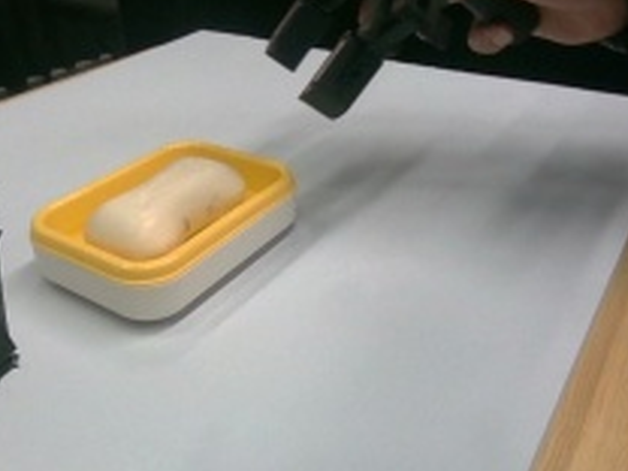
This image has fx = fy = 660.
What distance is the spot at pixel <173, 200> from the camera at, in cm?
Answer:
About 32.9cm.
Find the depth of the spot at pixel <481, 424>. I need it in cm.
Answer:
About 26.3cm.
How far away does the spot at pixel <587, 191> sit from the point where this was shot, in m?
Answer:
About 0.431m.
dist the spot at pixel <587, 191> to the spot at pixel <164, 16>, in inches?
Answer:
About 45.3in.
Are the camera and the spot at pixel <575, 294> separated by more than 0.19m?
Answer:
Yep.
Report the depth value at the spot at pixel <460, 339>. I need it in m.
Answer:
About 0.305m.
